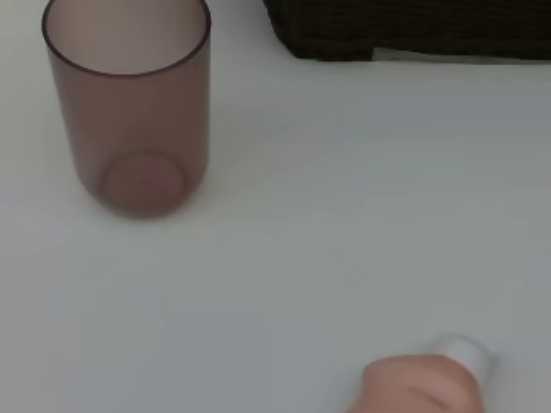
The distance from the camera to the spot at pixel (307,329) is 43.0 cm.
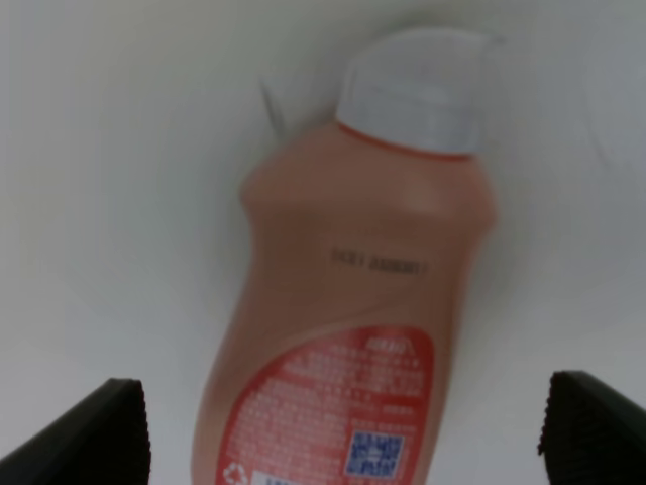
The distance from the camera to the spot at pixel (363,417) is 12.9 cm.
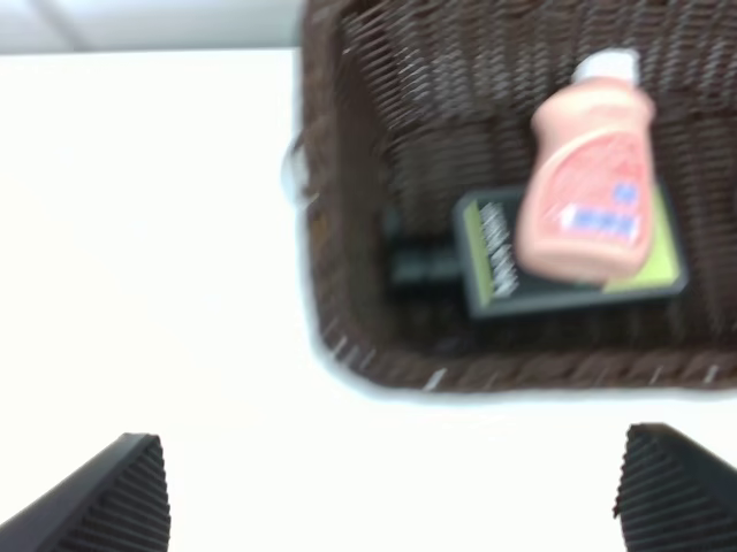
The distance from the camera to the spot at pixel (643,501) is 11.3 cm.
